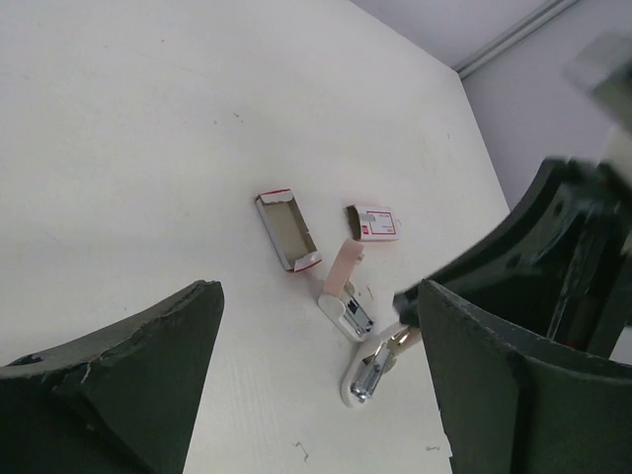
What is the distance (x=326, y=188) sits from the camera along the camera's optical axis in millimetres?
411

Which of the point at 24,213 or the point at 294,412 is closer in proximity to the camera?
the point at 24,213

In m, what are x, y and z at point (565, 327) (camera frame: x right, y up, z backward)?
(0.122, -0.042, -0.188)

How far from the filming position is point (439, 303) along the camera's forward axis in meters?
0.121

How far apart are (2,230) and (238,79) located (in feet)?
0.813

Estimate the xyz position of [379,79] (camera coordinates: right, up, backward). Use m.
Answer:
(0.096, 0.245, -0.586)

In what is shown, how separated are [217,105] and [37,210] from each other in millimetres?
180

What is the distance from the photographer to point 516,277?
19.2cm

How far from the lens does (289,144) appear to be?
396 millimetres

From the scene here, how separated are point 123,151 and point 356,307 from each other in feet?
0.746

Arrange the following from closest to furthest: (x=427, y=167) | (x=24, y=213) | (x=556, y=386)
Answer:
(x=556, y=386) → (x=24, y=213) → (x=427, y=167)

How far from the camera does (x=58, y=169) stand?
0.242 metres

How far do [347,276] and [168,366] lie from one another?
0.222 meters

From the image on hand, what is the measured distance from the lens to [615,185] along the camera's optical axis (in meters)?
0.172

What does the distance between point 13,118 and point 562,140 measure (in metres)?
0.832

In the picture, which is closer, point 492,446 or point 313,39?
point 492,446

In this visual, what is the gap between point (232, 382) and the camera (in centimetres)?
27.0

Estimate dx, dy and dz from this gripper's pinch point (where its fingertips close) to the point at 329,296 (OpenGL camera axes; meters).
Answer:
(0.011, -0.030, -0.183)

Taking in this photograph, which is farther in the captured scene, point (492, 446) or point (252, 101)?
point (252, 101)

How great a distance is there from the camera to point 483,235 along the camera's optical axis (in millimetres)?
638

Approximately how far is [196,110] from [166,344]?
10.97 inches

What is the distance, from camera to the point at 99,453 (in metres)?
0.073

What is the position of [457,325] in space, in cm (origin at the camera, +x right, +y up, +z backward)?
(3.8, -2.3, -10.5)

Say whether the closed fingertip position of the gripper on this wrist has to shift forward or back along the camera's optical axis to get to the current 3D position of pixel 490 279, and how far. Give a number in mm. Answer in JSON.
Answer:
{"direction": "forward", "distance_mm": 49}

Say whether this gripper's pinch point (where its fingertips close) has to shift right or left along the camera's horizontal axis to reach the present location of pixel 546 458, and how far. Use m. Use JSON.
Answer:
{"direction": "right", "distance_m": 0.040}

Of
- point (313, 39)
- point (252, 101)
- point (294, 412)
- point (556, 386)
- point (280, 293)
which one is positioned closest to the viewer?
point (556, 386)

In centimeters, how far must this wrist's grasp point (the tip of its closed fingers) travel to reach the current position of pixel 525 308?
12.1
